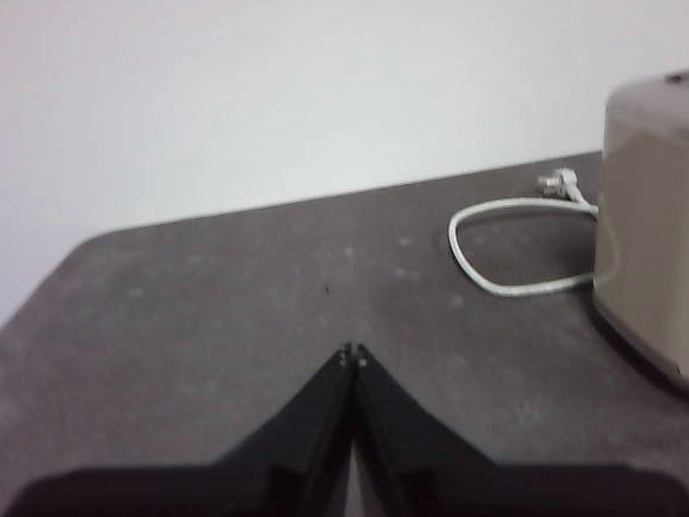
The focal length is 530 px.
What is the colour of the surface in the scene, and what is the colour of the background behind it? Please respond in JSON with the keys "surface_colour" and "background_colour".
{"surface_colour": "dark grey", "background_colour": "white"}
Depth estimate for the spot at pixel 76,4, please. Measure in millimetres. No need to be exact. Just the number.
644
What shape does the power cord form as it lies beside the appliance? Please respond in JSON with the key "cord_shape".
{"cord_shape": "curved loop"}
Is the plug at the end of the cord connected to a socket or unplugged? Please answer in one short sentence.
The plug is unplugged and lies on the surface.
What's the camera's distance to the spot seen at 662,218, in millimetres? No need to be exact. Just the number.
310
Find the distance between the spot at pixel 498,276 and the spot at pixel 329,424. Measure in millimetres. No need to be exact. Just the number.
446
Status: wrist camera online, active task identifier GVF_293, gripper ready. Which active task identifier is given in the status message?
GVF_293
